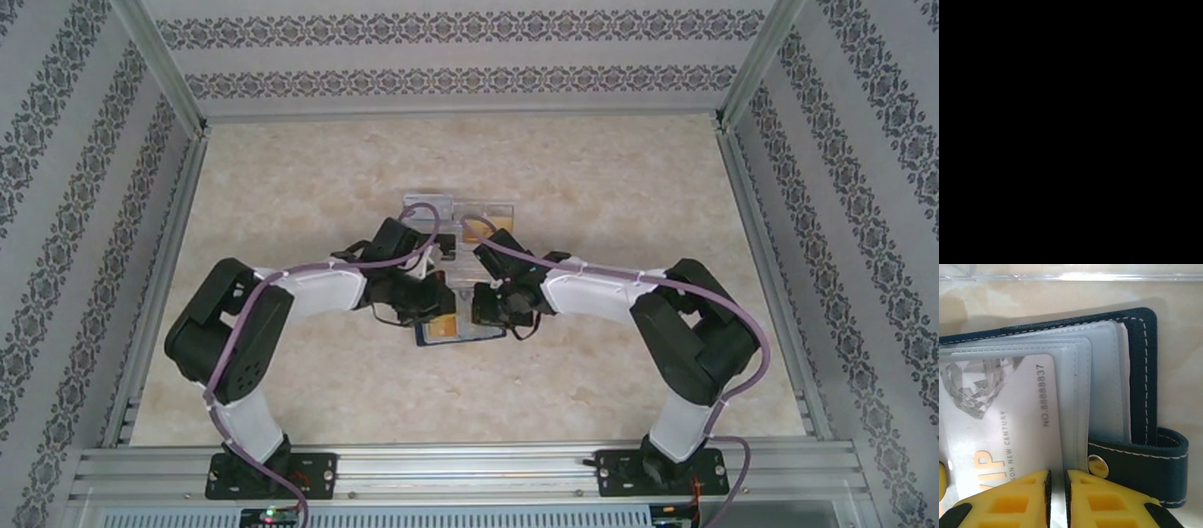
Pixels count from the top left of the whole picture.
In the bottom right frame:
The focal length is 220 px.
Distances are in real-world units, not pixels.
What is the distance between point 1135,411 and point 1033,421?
0.04 meters

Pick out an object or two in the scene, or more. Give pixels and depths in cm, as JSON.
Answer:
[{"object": "white VIP credit card", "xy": [992, 429], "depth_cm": 8.4}, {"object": "navy card holder", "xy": [1140, 374], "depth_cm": 7.3}]

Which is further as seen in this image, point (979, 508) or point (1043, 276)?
point (1043, 276)

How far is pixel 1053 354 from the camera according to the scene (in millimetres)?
77

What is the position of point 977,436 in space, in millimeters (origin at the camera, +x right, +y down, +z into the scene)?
(-38, 16, 85)

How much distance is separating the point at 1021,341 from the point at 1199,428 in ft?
0.23

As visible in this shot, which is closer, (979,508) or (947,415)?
(979,508)

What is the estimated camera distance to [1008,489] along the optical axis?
0.232ft

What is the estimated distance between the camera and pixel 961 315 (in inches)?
3.83

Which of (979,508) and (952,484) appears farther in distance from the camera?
(952,484)

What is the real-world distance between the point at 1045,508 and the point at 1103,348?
61mm

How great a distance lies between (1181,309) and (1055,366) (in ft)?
0.15

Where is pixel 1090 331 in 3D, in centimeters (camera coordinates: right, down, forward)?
(0.7, -2.2, 7.4)

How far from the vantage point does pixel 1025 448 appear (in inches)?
3.36

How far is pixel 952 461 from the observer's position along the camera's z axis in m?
0.09

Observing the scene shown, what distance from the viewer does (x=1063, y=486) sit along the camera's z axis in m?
0.09

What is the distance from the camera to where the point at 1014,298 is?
88mm

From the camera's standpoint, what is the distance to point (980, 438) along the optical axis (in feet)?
0.28
